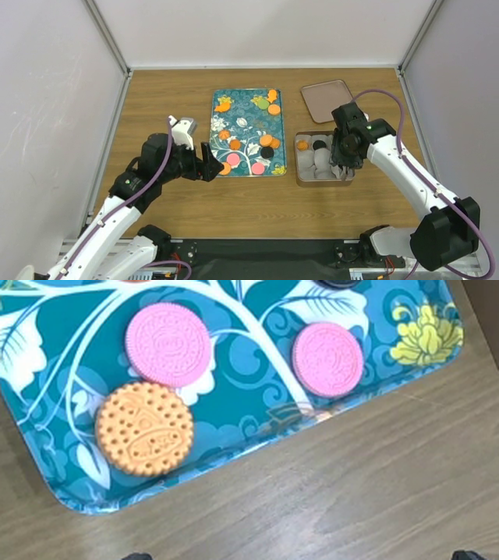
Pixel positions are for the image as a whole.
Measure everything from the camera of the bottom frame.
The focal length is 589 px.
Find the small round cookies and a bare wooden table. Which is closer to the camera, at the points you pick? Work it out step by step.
Small round cookies: at (169, 342), depth ~ 30.7 cm
Bare wooden table: at (318, 522), depth ~ 34.2 cm
Depths: 30.7 < 34.2
Closer: small round cookies
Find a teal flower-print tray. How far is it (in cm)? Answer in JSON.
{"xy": [244, 408], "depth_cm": 32.6}
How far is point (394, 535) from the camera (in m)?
0.361
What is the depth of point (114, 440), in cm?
28.9
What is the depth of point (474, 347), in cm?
39.8
